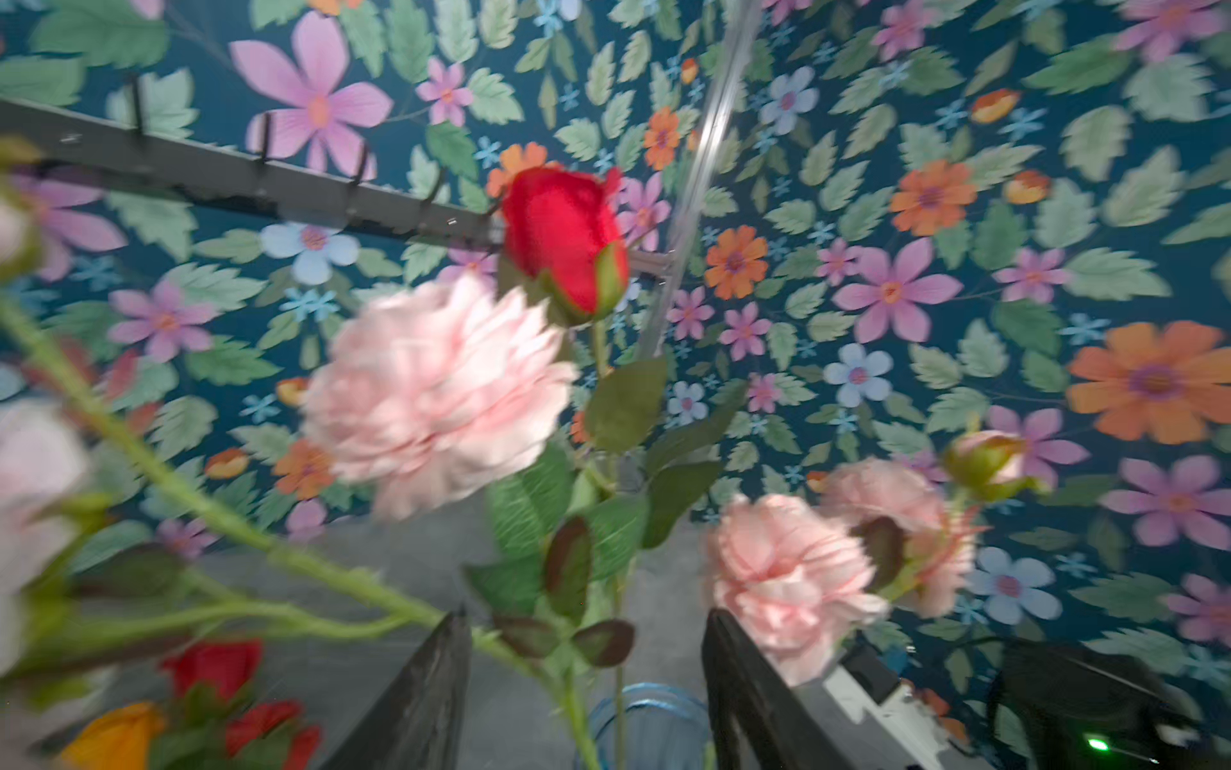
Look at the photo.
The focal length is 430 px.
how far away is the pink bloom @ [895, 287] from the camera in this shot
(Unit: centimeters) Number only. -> 59.7
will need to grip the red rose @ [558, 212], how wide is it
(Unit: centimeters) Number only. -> 4.0
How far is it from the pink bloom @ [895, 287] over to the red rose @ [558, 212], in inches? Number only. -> 25.2
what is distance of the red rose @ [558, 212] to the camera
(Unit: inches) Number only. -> 5.3
